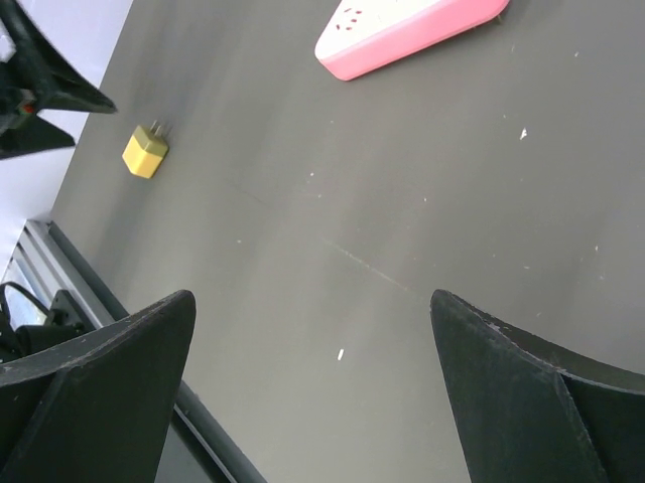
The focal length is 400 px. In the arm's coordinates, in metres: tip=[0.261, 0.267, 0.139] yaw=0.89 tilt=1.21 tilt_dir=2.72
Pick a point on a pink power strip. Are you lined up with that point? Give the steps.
Pink power strip: pixel (368, 34)
Going straight down, the gripper lands at: (426, 318)
Gap right in the picture ≈ -0.012 m
Gap up in the picture ≈ 0.188 m
Picture right, in the arm's axes = (cos(yaw), sin(yaw)) = (cos(0.89), sin(0.89)) = (0.629, 0.777)
Picture up, in the arm's axes = (-sin(yaw), cos(yaw)) = (-0.777, 0.629)
Move = gap right × picture right + gap up × picture up = -0.012 × (0.629, 0.777) + 0.188 × (-0.777, 0.629) = (-0.154, 0.109) m
Target = tip + move = (0.261, 0.267) + (-0.154, 0.109) = (0.107, 0.376) m
Distance to move = √((-0.154)² + 0.109²) = 0.189 m
Lined up (within 0.02 m)? 0.189 ≥ 0.02, so no
